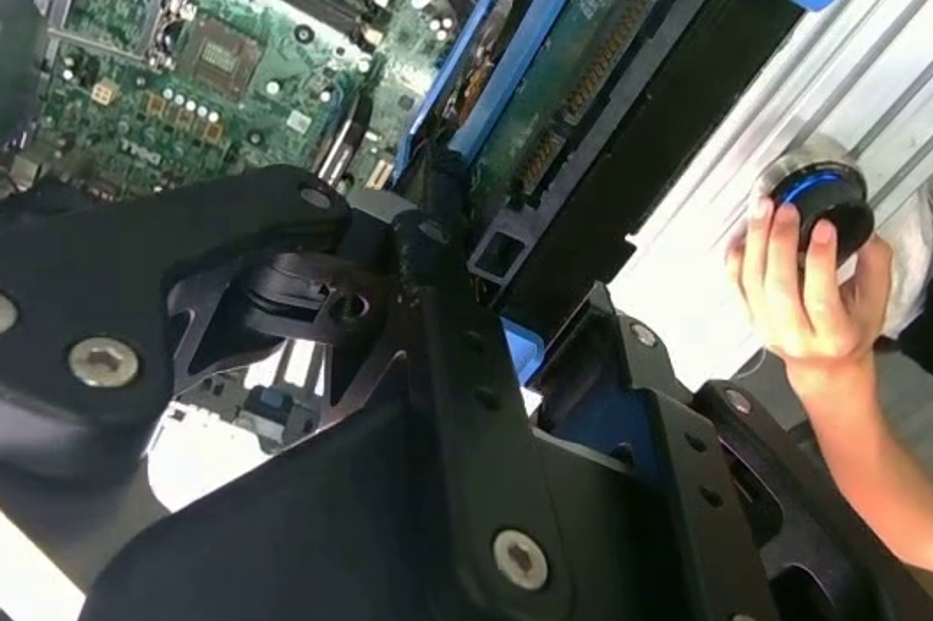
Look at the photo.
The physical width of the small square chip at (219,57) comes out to four centimetres.
